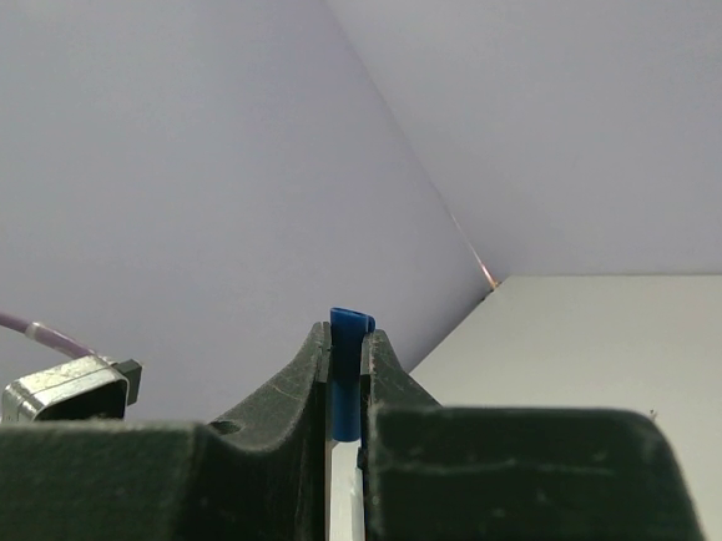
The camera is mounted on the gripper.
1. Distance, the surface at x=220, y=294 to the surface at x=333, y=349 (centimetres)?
68.7 centimetres
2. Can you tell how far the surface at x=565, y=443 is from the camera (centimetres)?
3.5 centimetres
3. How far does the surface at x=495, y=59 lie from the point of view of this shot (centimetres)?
71.1 centimetres
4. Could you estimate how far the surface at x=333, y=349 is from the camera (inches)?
5.4 inches
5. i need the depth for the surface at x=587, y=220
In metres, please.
0.775 metres
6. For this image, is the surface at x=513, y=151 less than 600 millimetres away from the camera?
No
